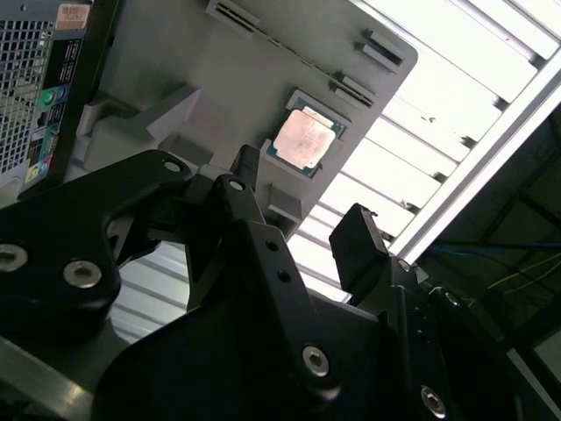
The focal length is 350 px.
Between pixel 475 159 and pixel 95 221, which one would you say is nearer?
pixel 95 221

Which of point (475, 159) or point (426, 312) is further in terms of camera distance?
point (475, 159)

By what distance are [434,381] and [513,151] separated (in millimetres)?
318

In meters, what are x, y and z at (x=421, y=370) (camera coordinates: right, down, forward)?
(0.030, 0.034, 0.073)

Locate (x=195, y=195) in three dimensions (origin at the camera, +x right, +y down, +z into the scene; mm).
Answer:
(-25, -4, 106)

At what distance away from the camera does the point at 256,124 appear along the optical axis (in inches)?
11.89

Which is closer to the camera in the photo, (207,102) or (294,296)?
(294,296)

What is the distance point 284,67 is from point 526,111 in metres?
0.215

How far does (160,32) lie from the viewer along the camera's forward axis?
270 mm

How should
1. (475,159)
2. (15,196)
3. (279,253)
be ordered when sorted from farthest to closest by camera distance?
(475,159) → (15,196) → (279,253)

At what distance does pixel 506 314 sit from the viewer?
57.88 inches

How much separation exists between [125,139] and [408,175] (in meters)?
0.257

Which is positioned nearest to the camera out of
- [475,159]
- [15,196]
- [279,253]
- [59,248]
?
[59,248]

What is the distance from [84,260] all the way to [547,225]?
156.4 centimetres

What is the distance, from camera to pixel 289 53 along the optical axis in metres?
0.276

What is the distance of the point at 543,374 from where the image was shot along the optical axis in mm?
1100

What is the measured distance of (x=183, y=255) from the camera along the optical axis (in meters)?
0.378

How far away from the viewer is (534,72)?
0.946 feet

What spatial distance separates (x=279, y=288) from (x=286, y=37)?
0.814 feet

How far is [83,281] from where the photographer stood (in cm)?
6.0

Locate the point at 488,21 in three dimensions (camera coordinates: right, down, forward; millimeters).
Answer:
(165, -148, 270)

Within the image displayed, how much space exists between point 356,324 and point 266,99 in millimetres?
241

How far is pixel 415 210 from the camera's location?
35.0 cm
